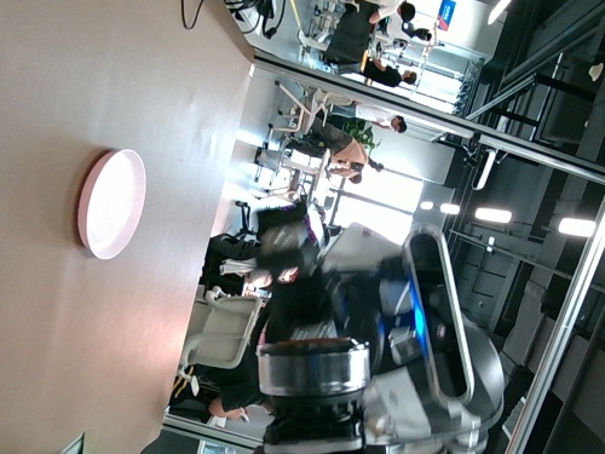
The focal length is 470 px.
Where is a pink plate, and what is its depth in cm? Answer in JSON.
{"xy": [111, 201], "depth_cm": 77.7}
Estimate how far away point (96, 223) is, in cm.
74.9
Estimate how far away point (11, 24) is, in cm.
48.3
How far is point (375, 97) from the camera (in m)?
1.37
